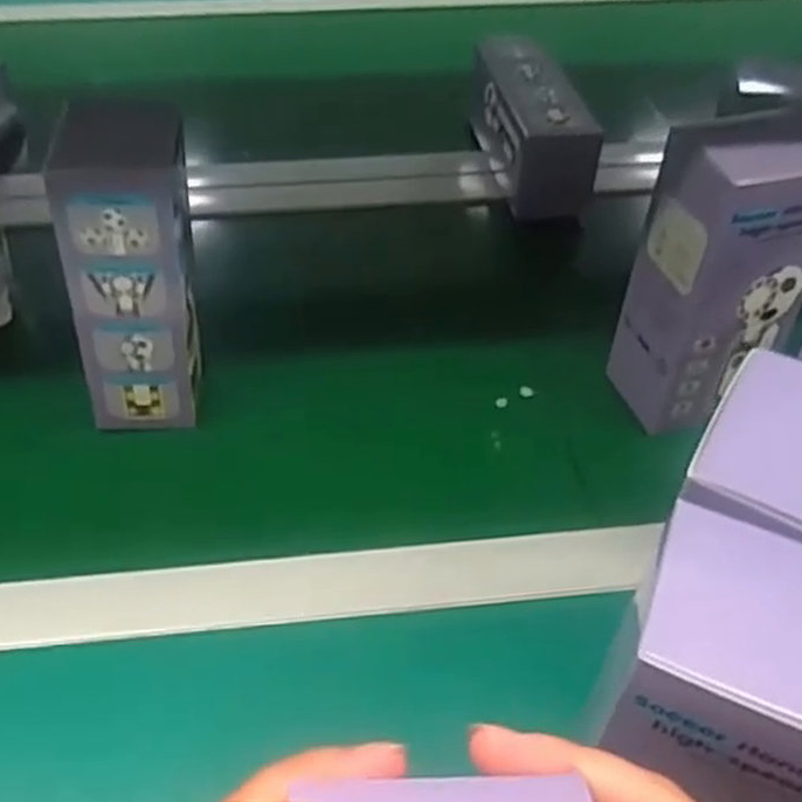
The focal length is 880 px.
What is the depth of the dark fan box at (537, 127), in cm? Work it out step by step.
Edges: (489, 36), (577, 216)
Actual size: about 18.0 cm
Size in pixels = sqrt((577 - 489)^2 + (216 - 36)^2) = 200 px
Distance from the camera = focal length * actual size / size in pixels = 880 * 18.0 / 200 = 79.2 cm
